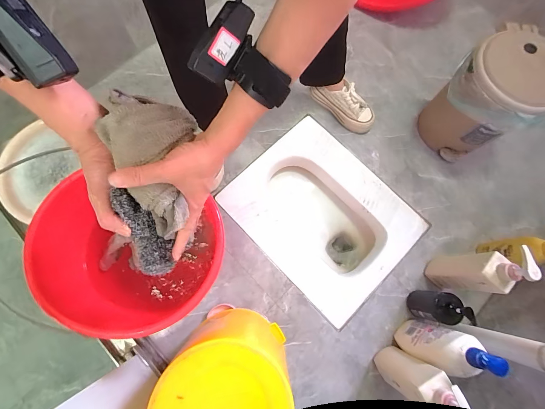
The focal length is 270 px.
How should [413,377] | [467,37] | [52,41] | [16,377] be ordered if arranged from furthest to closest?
[467,37] > [16,377] > [413,377] > [52,41]

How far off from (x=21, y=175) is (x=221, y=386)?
0.720 meters

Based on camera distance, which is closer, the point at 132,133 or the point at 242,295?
the point at 132,133

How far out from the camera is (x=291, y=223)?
2.871 feet

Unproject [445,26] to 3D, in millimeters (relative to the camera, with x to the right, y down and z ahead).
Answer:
(683, -698, 1058)

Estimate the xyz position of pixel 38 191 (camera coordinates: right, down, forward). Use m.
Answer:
(-0.599, -0.032, 0.687)

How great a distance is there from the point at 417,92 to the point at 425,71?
89 mm

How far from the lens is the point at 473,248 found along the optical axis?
80.0 cm

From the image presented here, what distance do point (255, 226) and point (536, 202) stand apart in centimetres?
90.6

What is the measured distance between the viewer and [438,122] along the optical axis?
0.871 m

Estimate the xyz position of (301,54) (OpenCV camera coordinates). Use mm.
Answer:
(26, -134, 240)

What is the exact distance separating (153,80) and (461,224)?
42.82 inches

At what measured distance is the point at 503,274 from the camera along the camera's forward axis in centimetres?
56.6

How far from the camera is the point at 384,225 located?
82.8cm

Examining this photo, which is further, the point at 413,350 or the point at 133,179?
the point at 413,350

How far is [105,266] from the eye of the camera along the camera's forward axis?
0.600 meters

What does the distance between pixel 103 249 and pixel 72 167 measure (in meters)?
0.268

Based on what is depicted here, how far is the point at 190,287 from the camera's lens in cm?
57.3

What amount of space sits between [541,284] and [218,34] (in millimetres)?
902

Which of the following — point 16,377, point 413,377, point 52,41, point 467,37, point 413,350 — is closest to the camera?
point 52,41

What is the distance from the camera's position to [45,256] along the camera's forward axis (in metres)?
0.474

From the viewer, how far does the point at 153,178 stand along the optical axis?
0.877 feet

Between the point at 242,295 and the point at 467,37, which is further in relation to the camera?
the point at 467,37
